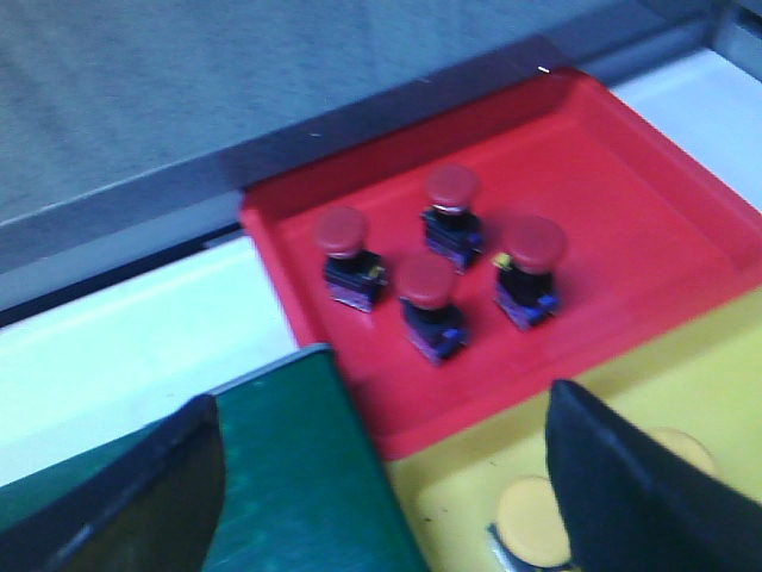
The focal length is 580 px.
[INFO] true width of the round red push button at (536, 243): 35 millimeters
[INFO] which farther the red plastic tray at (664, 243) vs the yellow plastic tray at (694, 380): The red plastic tray
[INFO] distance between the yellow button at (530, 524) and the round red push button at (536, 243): 161 millimeters
